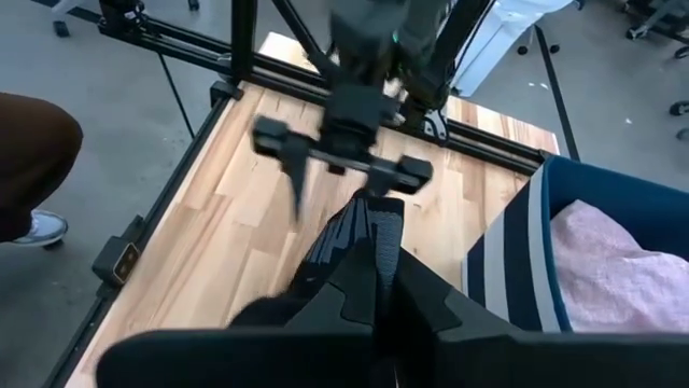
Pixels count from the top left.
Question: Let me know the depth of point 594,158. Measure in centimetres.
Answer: Roughly 215 centimetres from the viewpoint.

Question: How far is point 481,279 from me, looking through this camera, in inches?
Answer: 20 inches.

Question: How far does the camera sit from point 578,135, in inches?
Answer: About 88 inches from the camera.

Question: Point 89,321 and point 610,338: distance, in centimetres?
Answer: Best guess: 53 centimetres.

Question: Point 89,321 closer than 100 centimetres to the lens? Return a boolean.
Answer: True

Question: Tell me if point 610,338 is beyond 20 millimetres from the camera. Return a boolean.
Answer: True

